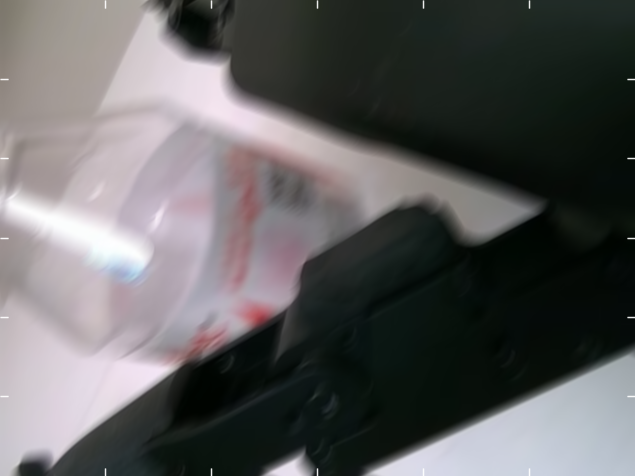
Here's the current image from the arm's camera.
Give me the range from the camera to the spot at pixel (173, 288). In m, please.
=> 0.110 m
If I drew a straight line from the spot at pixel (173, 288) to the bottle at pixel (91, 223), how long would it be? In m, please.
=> 0.021 m
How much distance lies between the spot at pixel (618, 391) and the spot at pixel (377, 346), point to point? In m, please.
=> 0.102 m
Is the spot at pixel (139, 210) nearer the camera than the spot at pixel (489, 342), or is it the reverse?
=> the spot at pixel (489, 342)
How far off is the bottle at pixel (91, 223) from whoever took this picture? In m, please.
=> 0.109 m
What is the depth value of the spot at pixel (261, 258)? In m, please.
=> 0.116 m
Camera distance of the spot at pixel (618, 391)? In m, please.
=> 0.149 m
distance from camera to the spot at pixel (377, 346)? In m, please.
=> 0.078 m
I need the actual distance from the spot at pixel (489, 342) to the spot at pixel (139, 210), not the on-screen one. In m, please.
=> 0.070 m
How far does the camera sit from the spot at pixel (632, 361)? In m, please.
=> 0.149 m
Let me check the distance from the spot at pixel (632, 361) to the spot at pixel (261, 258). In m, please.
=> 0.101 m
